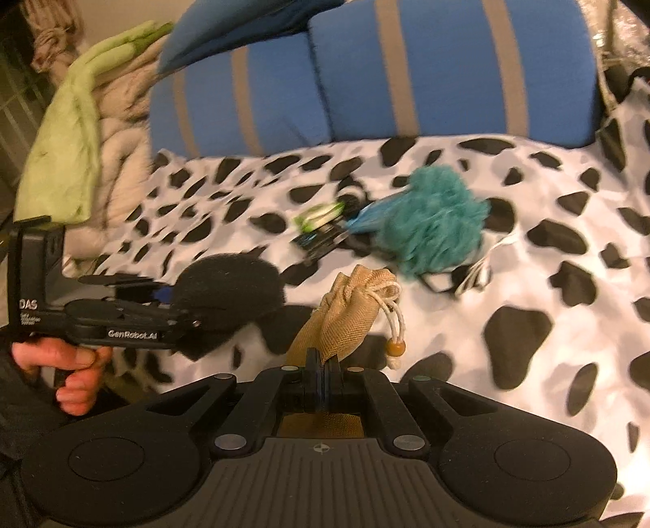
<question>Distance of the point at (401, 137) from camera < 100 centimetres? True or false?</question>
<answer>True.</answer>
